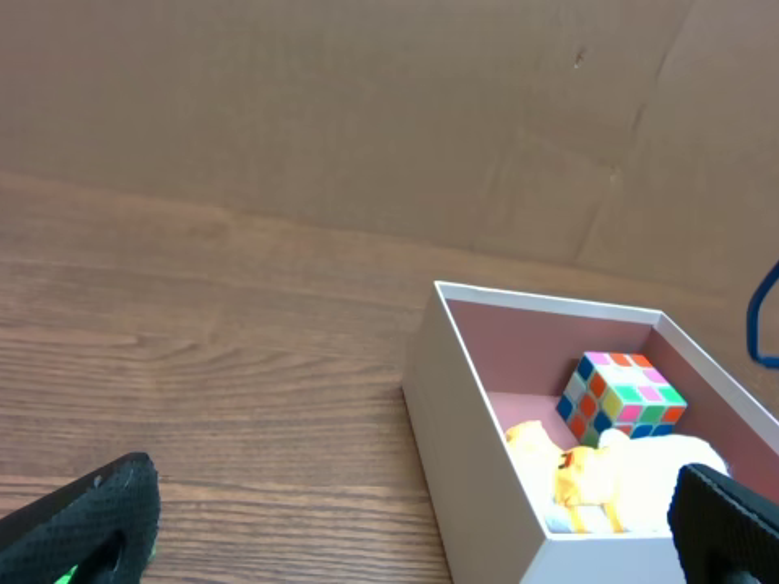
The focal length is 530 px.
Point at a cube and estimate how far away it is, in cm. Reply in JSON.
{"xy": [619, 396], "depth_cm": 35.5}
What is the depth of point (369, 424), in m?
0.35
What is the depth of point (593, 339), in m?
0.40
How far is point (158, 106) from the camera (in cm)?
51.1
